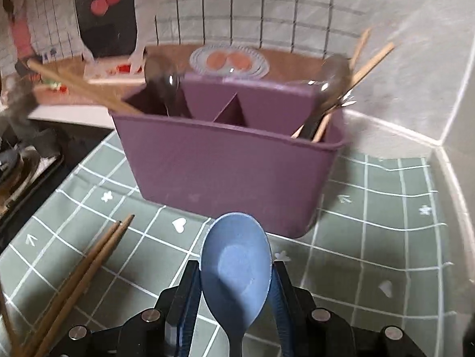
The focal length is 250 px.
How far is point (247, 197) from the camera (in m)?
0.201
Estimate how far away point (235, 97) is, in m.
0.215
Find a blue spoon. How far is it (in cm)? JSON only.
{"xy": [236, 252], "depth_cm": 11.4}
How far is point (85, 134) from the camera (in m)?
0.351
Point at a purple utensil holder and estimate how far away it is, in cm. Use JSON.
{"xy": [236, 157], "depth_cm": 17.4}
